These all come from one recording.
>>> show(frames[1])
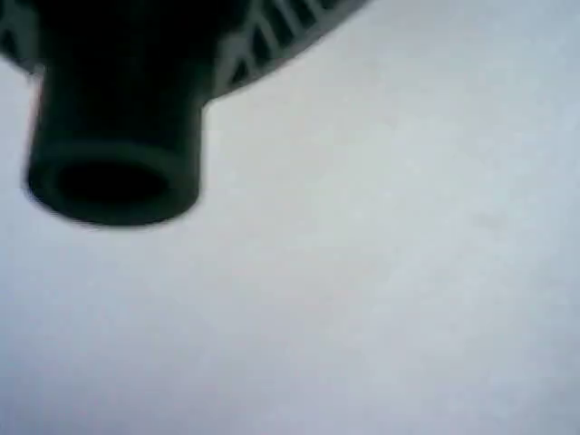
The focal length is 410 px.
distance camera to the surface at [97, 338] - 23.2 centimeters
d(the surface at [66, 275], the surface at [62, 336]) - 3.5 centimeters
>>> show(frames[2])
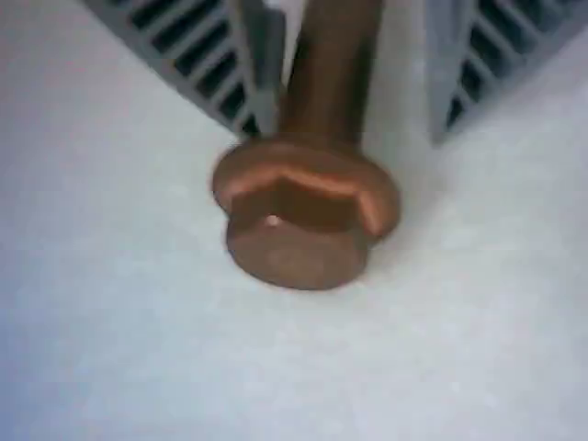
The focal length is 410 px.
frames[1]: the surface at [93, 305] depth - 23.0 centimeters
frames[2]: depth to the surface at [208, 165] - 12.5 centimeters
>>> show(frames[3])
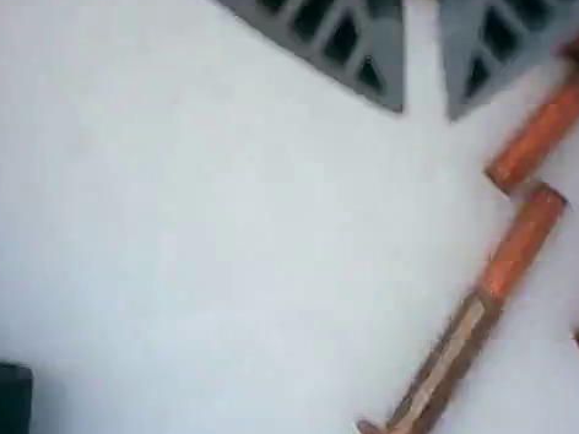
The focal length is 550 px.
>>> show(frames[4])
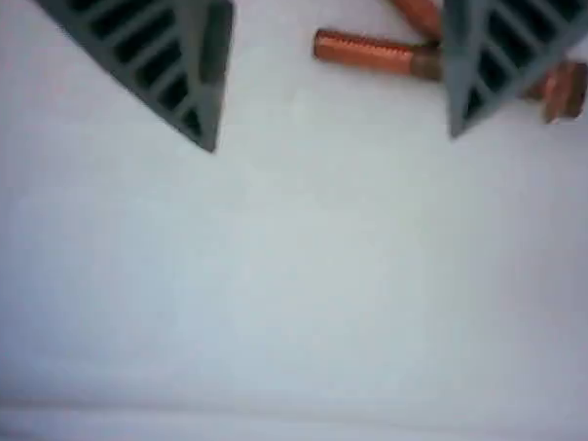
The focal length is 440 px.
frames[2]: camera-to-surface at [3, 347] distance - 12.3 centimeters
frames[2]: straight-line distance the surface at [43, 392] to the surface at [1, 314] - 2.9 centimeters
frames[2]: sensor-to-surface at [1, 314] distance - 12.0 centimeters
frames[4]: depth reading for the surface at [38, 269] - 29.4 centimeters
